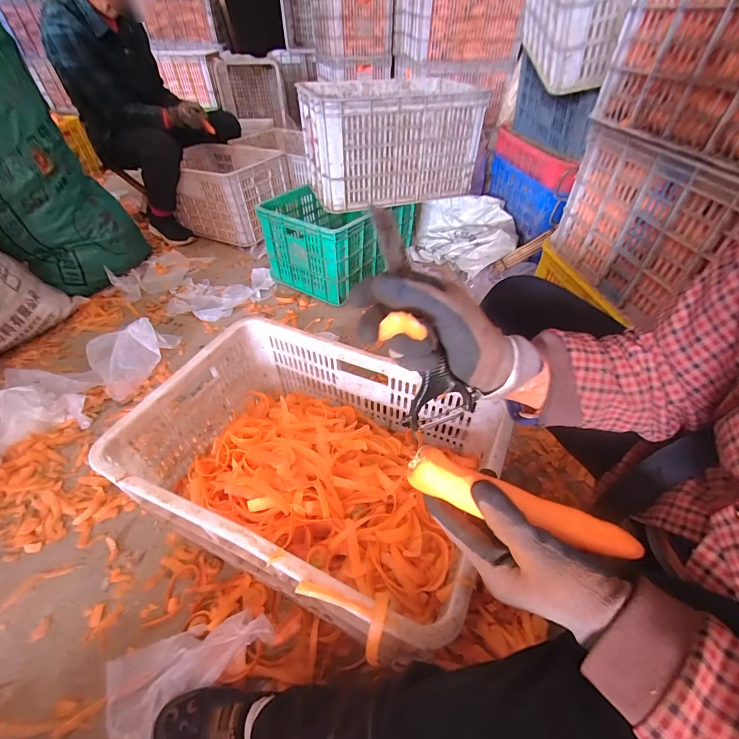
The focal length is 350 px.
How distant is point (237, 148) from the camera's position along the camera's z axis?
1.57 m

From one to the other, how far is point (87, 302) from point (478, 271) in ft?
4.29

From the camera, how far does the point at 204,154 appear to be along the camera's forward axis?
64.73 inches

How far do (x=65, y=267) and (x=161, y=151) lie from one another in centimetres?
53.4

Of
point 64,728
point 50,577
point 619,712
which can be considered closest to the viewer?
point 619,712

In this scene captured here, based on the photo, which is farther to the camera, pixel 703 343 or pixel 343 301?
pixel 343 301

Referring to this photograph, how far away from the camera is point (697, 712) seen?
19.7cm

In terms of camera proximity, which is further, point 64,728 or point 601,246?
point 601,246

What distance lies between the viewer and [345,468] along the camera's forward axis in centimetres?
55.9

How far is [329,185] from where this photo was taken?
3.376ft

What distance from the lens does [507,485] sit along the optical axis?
12.18 inches

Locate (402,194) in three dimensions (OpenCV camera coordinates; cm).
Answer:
(10.4, -54.8, 109.9)

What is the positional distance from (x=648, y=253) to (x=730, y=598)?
21.99 inches

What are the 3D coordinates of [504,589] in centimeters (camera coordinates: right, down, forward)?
(10.0, 16.3, 26.0)

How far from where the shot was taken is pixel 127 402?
887mm

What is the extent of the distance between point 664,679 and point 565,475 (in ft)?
1.95

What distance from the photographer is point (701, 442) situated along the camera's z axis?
31.0 centimetres

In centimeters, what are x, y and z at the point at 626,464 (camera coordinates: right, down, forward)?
(27.6, 10.2, 37.7)

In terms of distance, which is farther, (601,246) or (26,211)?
(26,211)

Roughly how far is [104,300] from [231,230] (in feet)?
1.72

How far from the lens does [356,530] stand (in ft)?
1.62

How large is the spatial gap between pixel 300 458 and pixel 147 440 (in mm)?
243

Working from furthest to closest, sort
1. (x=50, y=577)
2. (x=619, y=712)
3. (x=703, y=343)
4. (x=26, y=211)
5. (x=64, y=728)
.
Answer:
(x=26, y=211) → (x=50, y=577) → (x=64, y=728) → (x=703, y=343) → (x=619, y=712)
